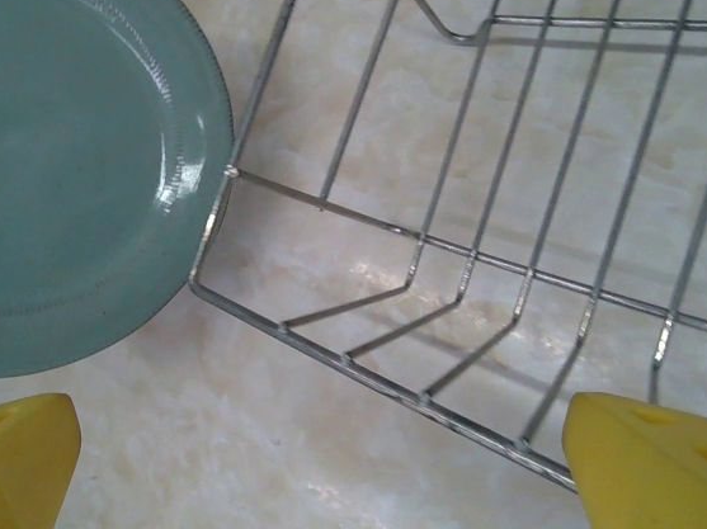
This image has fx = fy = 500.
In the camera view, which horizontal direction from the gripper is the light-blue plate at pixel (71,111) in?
left
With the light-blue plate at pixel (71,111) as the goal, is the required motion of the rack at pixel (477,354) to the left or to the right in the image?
left
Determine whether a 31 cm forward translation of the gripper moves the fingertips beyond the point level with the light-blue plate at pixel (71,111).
yes
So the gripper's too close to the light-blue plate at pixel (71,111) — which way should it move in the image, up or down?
down
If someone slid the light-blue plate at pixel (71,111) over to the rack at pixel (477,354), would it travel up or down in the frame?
down
